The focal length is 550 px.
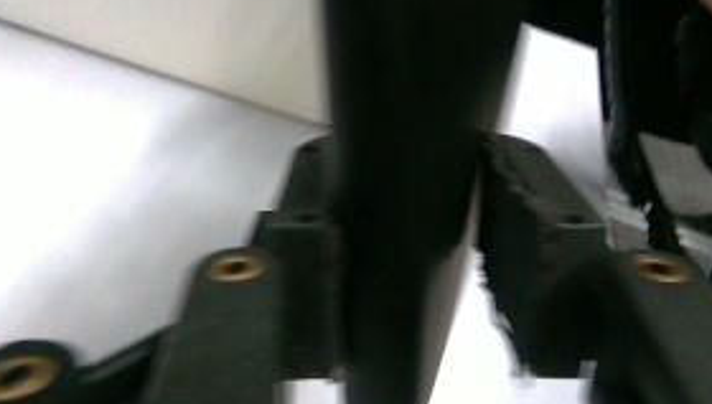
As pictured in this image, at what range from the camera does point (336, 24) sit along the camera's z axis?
0.07 m

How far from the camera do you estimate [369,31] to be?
6.9cm

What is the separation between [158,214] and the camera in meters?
0.25

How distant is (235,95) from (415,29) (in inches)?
10.03

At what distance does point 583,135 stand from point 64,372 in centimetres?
36.4

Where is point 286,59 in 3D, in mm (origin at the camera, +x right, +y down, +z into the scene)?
(-36, -74, 282)

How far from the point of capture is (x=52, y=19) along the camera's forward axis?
30.3cm

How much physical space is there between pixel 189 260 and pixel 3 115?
13.0 centimetres

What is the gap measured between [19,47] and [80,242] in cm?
15.3

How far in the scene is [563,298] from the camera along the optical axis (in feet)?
0.27

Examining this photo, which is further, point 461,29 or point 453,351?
point 453,351

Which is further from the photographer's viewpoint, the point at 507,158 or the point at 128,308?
the point at 128,308

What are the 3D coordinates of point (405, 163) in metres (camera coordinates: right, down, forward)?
(0.007, -0.006, 0.081)

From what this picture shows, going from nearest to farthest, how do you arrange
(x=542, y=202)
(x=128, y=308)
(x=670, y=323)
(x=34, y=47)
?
(x=670, y=323) → (x=542, y=202) → (x=128, y=308) → (x=34, y=47)

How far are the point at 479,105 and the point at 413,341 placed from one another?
0.04m

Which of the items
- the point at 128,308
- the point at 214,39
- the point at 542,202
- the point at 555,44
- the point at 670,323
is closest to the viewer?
the point at 670,323

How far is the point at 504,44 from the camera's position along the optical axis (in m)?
0.09

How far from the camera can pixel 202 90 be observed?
316mm

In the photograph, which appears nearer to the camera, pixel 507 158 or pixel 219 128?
pixel 507 158

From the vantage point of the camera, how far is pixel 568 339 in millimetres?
83

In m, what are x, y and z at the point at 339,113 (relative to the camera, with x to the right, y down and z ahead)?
(-0.002, -0.013, 0.079)

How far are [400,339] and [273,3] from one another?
8.12 inches

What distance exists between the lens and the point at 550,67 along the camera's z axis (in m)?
0.43
